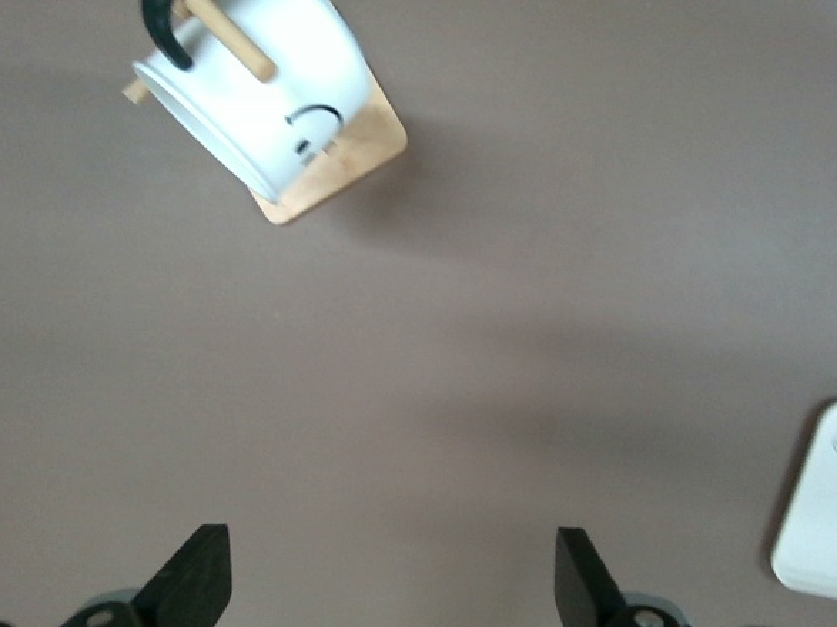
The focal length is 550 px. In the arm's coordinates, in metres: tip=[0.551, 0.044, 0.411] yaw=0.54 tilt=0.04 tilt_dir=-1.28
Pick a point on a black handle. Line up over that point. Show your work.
Black handle: pixel (168, 42)
Going straight down, the gripper lands at: (423, 355)
Gap right in the picture ~ -0.104 m
Gap up in the picture ~ 0.188 m
Picture right, in the arm's axes = (cos(yaw), sin(yaw)) = (cos(0.54), sin(0.54)) = (0.858, 0.514)
Picture up, in the arm's axes = (-sin(yaw), cos(yaw)) = (-0.514, 0.858)
Move = gap right * picture right + gap up * picture up = -0.104 * (0.858, 0.514) + 0.188 * (-0.514, 0.858) = (-0.186, 0.108) m
New position = tip + move = (0.551, 0.044) + (-0.186, 0.108) = (0.365, 0.152) m
Distance to move = sqrt((-0.186)**2 + 0.108**2) = 0.215 m
Lined up before moving (within 0.02 m)? 0.215 >= 0.02, so no
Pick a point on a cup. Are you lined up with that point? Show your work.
Cup: pixel (263, 128)
Going straight down, the gripper lands at: (423, 355)
Gap right in the picture ~ -0.071 m
Gap up in the picture ~ 0.157 m
Picture right, in the arm's axes = (cos(yaw), sin(yaw)) = (cos(0.54), sin(0.54)) = (0.858, 0.514)
Picture up, in the arm's axes = (-sin(yaw), cos(yaw)) = (-0.514, 0.858)
Move = gap right * picture right + gap up * picture up = -0.071 * (0.858, 0.514) + 0.157 * (-0.514, 0.858) = (-0.142, 0.098) m
New position = tip + move = (0.551, 0.044) + (-0.142, 0.098) = (0.409, 0.142) m
Distance to move = sqrt((-0.142)**2 + 0.098**2) = 0.173 m
Lined up (within 0.02 m)? 0.173 >= 0.02, so no
